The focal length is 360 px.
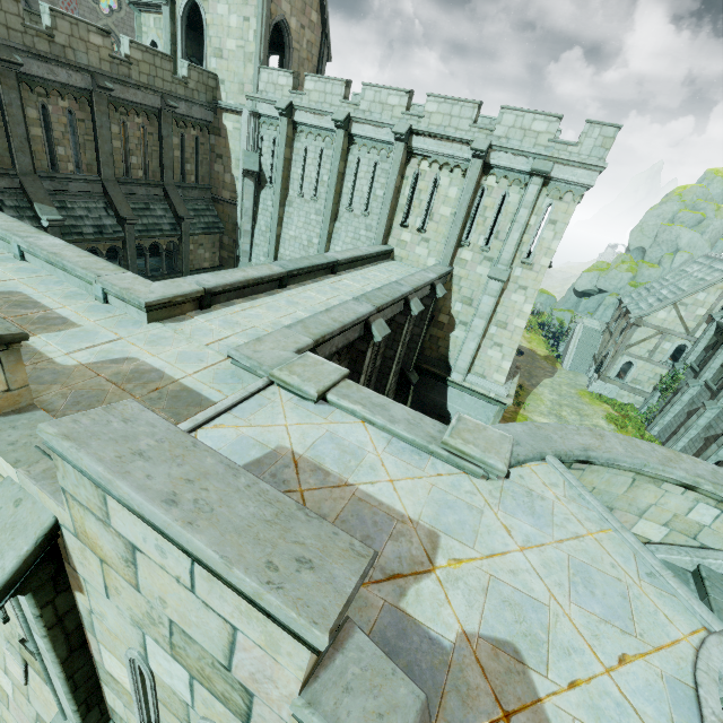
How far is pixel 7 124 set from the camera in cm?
1348

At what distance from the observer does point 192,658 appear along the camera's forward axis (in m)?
2.77

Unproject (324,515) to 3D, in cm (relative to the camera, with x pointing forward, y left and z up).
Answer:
(421, 43, -179)

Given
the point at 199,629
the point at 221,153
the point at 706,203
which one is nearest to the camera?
the point at 199,629

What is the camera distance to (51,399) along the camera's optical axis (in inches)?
210

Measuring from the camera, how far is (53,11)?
13414 millimetres

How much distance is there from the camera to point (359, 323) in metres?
9.66

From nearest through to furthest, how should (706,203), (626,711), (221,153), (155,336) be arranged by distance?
(626,711)
(155,336)
(221,153)
(706,203)

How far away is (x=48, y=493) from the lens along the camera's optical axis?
10.0ft

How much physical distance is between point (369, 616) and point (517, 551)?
205 cm

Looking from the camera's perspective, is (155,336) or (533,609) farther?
(155,336)

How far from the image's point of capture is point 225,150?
2120 centimetres

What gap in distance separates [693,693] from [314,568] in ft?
13.5

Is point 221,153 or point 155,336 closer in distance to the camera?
point 155,336

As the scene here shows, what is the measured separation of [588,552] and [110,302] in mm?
9987

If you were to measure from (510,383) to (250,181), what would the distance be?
18314mm

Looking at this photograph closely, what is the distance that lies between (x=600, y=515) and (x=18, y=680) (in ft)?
35.1

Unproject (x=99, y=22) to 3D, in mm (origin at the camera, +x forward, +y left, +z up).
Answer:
(40312, 29164, 37856)

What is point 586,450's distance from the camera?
6.35 metres

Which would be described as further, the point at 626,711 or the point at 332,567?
the point at 626,711

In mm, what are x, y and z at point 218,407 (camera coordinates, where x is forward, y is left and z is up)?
(5309, 2099, -672)

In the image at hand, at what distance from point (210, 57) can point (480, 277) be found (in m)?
18.8

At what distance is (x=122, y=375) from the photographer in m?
6.12
